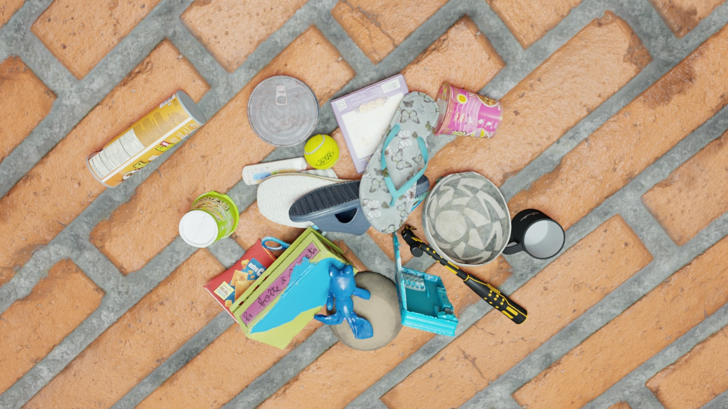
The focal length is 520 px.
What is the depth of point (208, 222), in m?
0.94
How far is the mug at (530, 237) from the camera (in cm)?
99.6
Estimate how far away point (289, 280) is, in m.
0.95
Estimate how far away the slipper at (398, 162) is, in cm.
89.3
